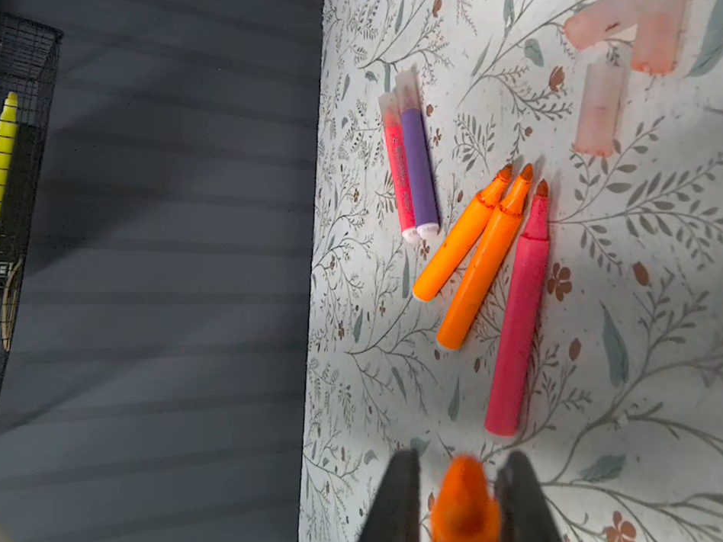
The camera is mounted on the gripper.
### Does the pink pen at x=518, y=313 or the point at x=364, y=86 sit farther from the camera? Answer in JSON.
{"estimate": "point at x=364, y=86"}

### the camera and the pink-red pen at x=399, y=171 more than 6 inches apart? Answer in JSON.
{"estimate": true}

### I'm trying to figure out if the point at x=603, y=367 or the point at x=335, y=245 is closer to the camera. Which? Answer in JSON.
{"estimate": "point at x=603, y=367"}

